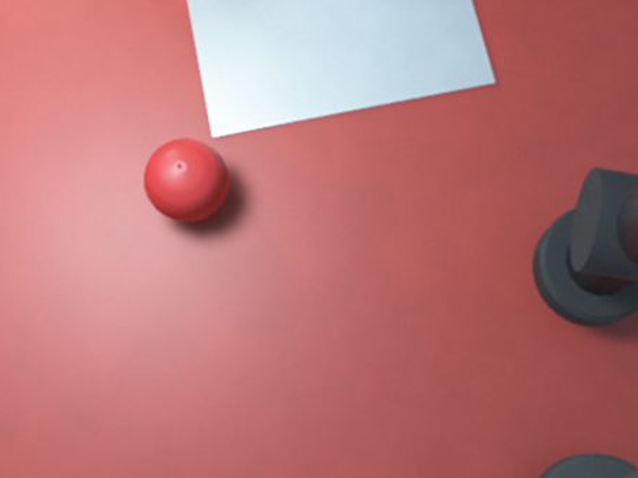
What distance separates the surface at (175,120) from the camera in meters?
=> ~0.763 m
I want to know how far the surface at (157,179) is from the camera. Measure in meters.
=> ~0.688 m
Check whether the distance from the camera to the surface at (613,475) exceeds 0.9 m.
=> no
How far is the surface at (140,214) from where the picture was taken in meters?
=> ~0.742 m
